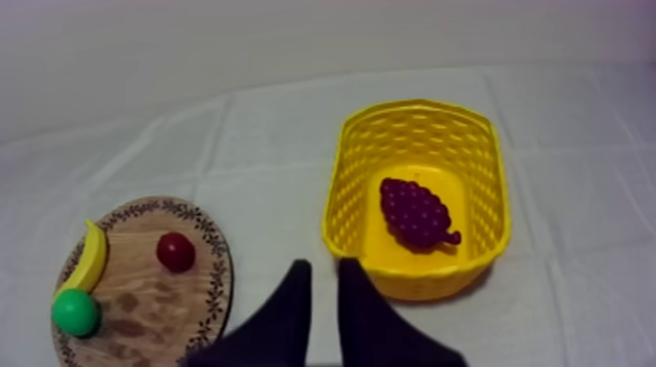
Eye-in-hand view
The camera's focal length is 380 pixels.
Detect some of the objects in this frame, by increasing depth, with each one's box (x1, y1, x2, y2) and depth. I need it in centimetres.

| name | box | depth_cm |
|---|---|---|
| green ball | [52, 289, 100, 337] | 37.6 |
| purple grape bunch | [380, 178, 462, 250] | 41.4 |
| round wooden board | [52, 196, 232, 367] | 41.6 |
| red ball | [156, 232, 195, 273] | 43.0 |
| yellow toy banana | [53, 220, 107, 302] | 43.7 |
| yellow basket | [322, 100, 511, 301] | 47.6 |

